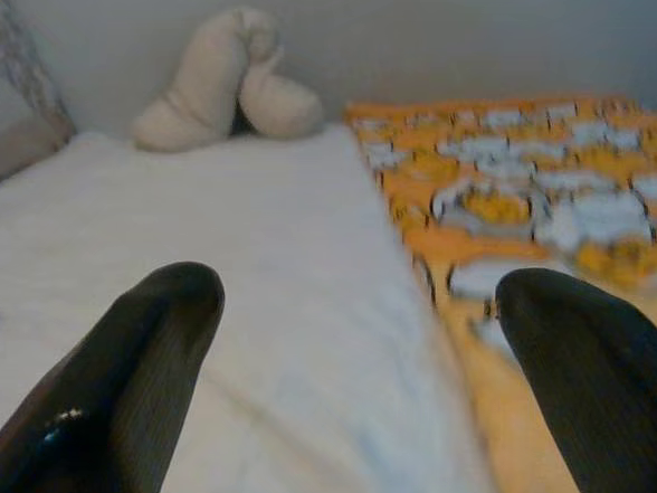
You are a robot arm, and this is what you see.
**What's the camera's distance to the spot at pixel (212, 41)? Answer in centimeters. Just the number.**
99.6

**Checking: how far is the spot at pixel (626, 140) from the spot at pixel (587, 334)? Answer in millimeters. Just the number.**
1005

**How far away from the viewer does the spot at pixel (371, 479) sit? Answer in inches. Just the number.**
12.0

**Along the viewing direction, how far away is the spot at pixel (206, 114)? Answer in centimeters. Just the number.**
104.0

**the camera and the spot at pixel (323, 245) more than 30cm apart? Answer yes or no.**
yes

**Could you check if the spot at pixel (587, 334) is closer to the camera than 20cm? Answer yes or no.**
yes

